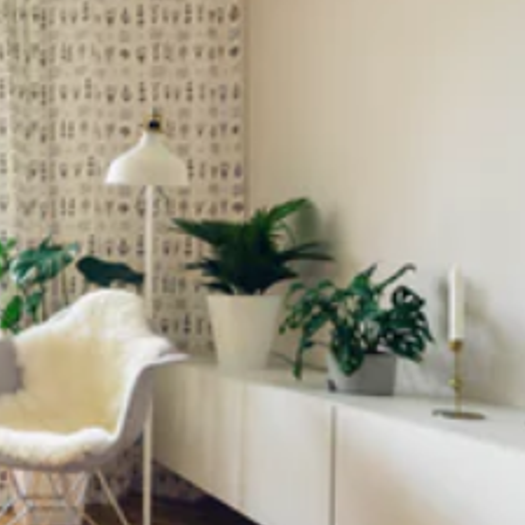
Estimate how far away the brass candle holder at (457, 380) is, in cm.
177.4
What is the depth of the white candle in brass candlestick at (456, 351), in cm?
178.7
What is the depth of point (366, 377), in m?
2.074
